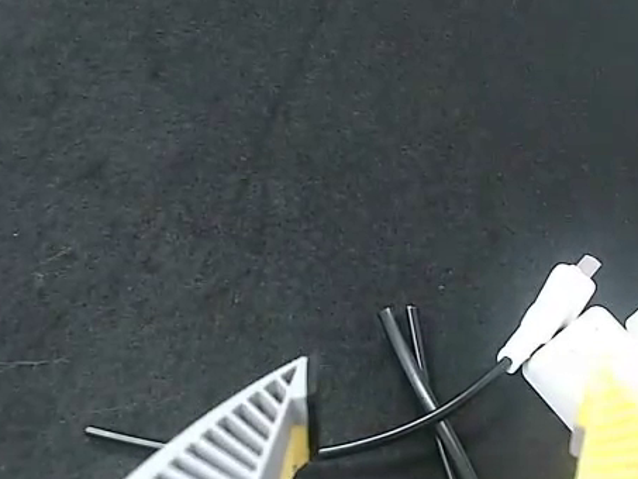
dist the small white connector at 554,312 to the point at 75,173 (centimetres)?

16.8 cm

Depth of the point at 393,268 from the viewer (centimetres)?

22.2 cm

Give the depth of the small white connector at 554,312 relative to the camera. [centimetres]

19.7 cm

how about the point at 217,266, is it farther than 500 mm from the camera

no

